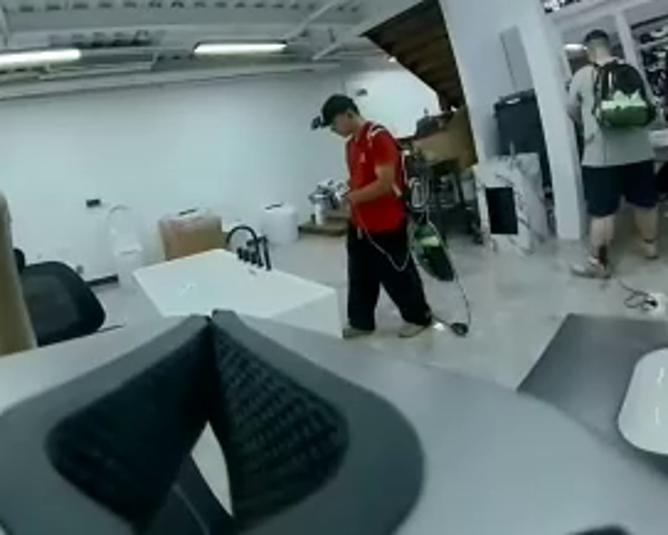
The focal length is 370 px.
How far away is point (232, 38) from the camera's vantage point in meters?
3.84

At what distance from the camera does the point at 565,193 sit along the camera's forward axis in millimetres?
3344

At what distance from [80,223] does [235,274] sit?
3.04 meters

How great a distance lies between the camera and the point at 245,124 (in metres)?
4.98

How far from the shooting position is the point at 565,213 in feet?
11.17

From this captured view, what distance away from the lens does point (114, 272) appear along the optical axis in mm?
4402

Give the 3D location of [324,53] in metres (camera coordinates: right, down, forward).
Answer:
(-0.010, -2.891, 4.643)

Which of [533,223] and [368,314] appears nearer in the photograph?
[368,314]

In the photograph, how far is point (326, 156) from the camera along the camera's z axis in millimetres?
5804

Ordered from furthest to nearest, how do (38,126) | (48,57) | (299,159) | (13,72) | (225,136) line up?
(299,159) → (225,136) → (38,126) → (13,72) → (48,57)

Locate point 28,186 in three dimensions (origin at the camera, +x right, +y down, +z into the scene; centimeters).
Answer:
(-363.8, -74.9, 350.0)

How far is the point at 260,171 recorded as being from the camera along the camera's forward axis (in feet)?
17.29

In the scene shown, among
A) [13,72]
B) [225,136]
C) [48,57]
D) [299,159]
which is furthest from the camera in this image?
[299,159]

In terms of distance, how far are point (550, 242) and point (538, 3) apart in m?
2.16

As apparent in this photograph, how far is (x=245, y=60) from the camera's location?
442.1 cm

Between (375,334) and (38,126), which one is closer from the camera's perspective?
(375,334)

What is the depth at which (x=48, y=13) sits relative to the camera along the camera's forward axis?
2.08 meters

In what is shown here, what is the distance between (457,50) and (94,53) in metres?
4.03

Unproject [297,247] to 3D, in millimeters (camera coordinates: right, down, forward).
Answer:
(-486, -254, 5160)

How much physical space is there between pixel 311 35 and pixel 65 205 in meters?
4.07

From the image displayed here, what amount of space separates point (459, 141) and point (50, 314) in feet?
13.82

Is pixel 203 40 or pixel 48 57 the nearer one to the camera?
pixel 48 57

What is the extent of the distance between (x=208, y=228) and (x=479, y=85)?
361.5 centimetres
